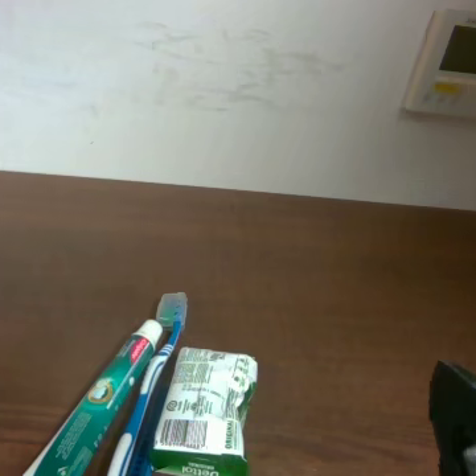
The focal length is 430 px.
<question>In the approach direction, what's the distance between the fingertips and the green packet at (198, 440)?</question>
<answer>9.6 centimeters in the pointing direction.</answer>
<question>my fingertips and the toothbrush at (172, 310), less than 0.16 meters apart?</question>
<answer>Nope</answer>
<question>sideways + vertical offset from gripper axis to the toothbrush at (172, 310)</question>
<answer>Move 1.7 centimeters to the left and 13.5 centimeters down.</answer>
